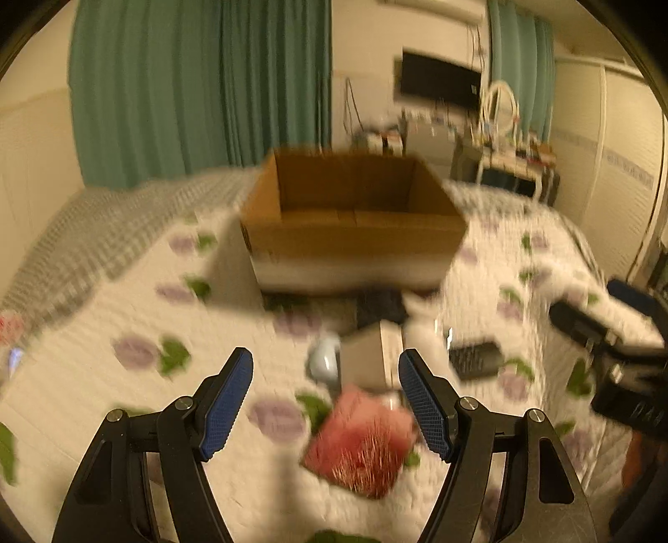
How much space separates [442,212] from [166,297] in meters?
0.331

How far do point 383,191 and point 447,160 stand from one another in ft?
5.610

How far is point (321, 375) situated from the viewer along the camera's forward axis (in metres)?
0.222

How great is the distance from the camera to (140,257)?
0.279 metres

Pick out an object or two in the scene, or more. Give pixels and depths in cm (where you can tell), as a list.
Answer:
- phone [15,359]
- open cardboard box [351,234]: 21.7 cm
- red patterned packet [359,447]: 15.7 cm
- white charger block [368,355]: 20.1 cm

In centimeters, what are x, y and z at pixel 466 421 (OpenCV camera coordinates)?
(4.7, 4.4, 6.6)

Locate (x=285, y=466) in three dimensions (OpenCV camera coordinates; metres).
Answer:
(-0.028, 0.133, 0.153)

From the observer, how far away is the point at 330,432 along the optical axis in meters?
0.167

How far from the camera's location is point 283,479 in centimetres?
14.5

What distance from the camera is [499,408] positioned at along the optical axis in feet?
0.598

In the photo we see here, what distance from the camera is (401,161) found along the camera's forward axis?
34.0 cm

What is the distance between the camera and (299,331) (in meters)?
0.266

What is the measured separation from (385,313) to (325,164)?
0.239 metres

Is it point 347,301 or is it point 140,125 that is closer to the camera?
point 347,301

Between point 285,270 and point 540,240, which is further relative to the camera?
point 540,240

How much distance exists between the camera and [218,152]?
1771mm

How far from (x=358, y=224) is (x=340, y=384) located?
14.1 centimetres

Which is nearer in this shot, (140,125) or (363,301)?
(363,301)
